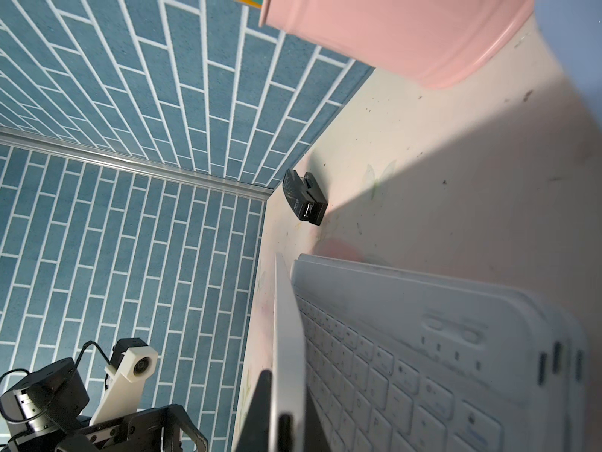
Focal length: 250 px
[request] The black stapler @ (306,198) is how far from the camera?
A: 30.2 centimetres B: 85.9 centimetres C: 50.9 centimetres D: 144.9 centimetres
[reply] A: 30.2 centimetres
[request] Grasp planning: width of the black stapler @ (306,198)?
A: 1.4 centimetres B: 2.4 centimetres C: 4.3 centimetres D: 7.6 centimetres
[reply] C: 4.3 centimetres
